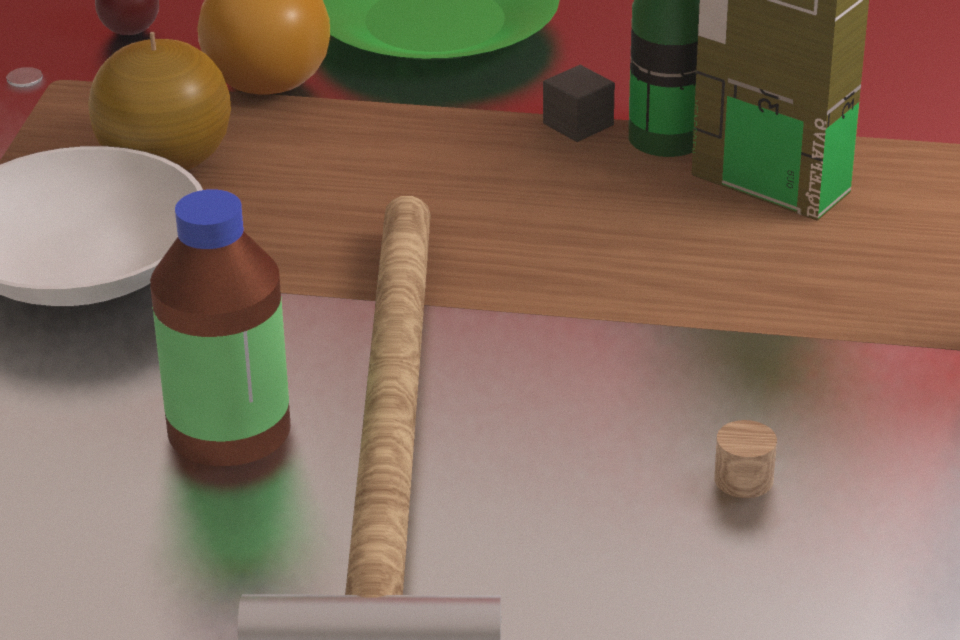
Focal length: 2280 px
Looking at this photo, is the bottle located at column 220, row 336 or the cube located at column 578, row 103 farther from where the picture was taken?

The cube sits farther back.

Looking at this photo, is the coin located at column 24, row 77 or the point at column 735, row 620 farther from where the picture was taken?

The coin located at column 24, row 77 sits farther back.

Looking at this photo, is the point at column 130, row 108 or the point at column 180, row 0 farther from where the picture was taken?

The point at column 180, row 0 sits farther back.

